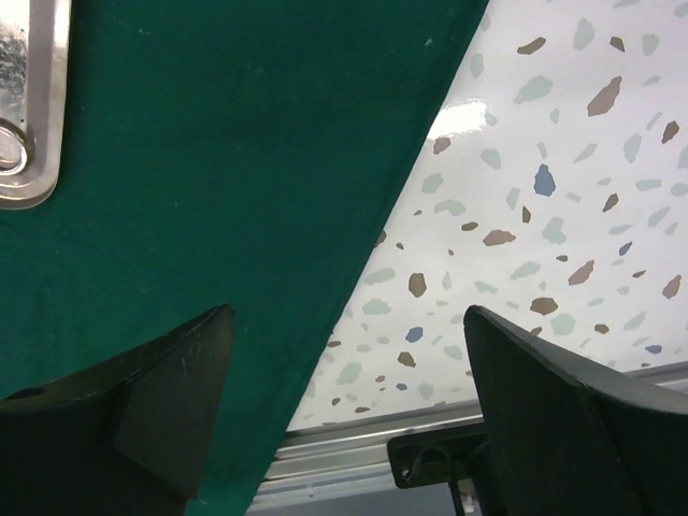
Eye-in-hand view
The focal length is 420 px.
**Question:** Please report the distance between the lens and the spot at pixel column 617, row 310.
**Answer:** The depth is 0.315 m.

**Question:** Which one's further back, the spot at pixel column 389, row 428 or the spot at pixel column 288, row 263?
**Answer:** That would be the spot at pixel column 389, row 428.

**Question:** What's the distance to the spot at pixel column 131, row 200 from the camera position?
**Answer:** The spot at pixel column 131, row 200 sits about 0.244 m away.

